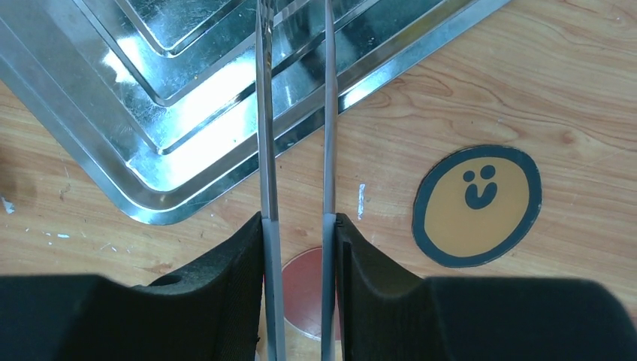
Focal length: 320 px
How far is the flat red disc seen at (x=300, y=293) to the rectangular stepped steel tray seen at (x=150, y=173) (centimetres)? A rough figure will do. Leave out the unit.
=> 14
What distance is the point at (x=492, y=73) from the camera at (centimetres)? A rough figure will do. Leave out the unit.
=> 19
Give me the depth of the flat red disc seen at (x=300, y=293). I need it in centimetres. A rough figure will do. Leave out the unit.
=> 24
Distance of the point at (x=84, y=88) relative to the point at (x=605, y=47) (centimetres)? A rough figure will do. Leave out the unit.
=> 32
How far away does the point at (x=360, y=288) sit from the point where this was shot (centimetres)? A rough figure will do. Leave out the unit.
=> 7
Judging from the image, how far is the point at (x=309, y=96) from the point at (x=492, y=73) (centimetres)? A rough figure will do. Leave out the unit.
=> 11
